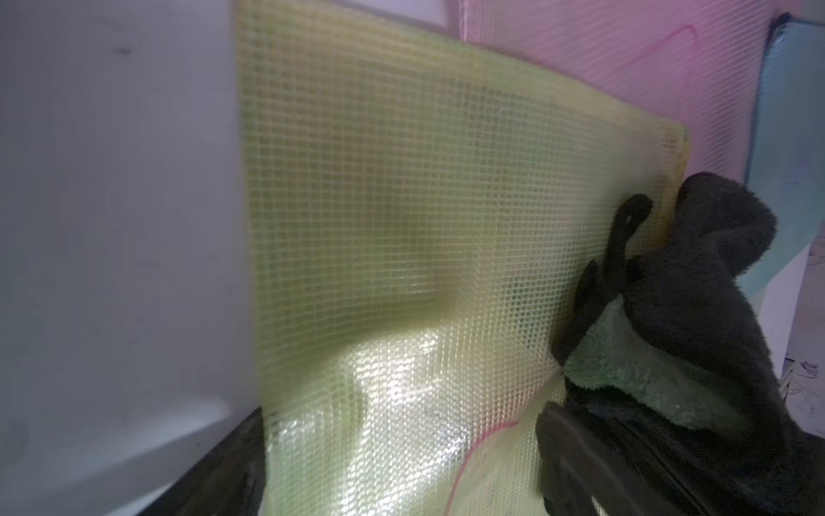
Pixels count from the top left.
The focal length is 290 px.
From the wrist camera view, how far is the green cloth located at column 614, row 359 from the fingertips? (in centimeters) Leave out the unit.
10.4
